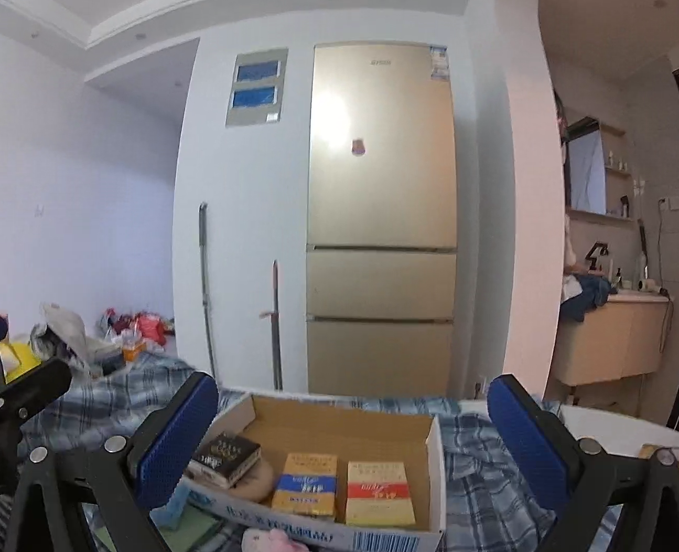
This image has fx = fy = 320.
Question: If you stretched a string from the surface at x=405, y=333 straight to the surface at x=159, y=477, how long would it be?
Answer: 108.3cm

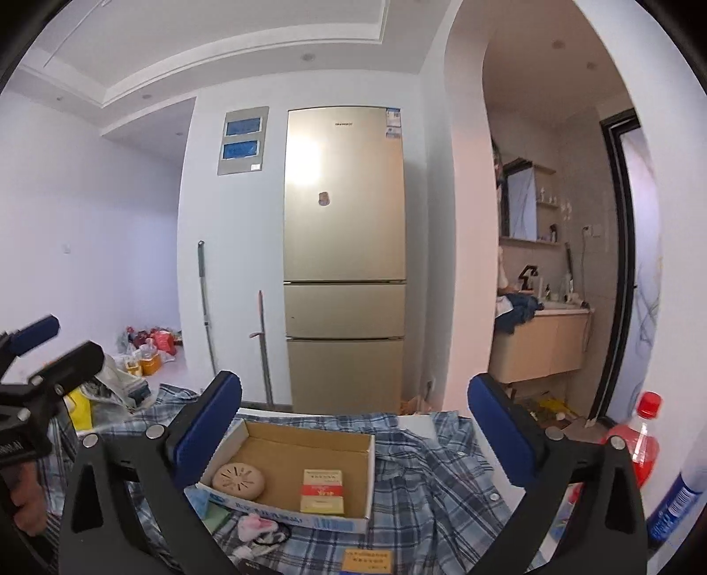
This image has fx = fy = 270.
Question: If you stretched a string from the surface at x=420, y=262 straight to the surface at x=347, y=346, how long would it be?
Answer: 79.6cm

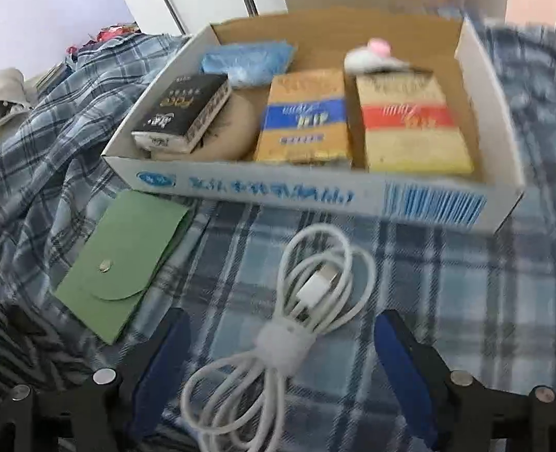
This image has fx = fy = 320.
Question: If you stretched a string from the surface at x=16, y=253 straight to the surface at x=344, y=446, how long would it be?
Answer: 26.8cm

